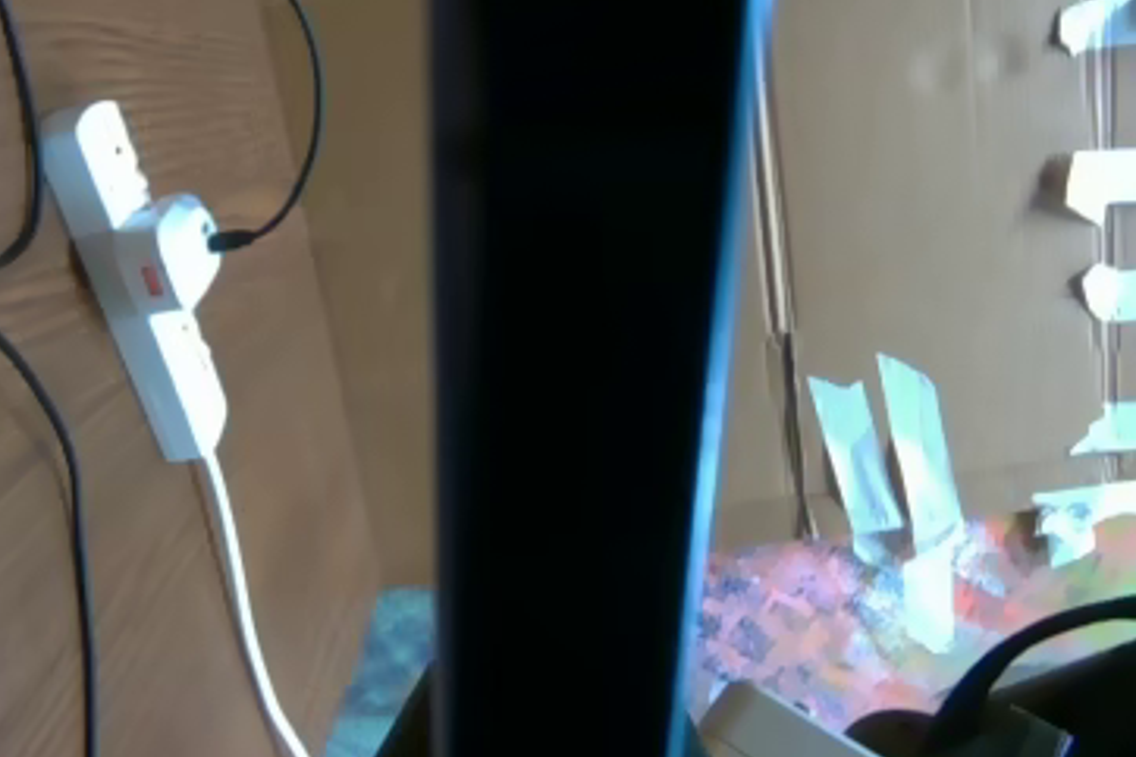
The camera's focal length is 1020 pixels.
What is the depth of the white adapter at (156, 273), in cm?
52.3
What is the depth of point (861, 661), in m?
1.10
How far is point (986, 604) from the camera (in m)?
1.07
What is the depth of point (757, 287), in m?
0.99
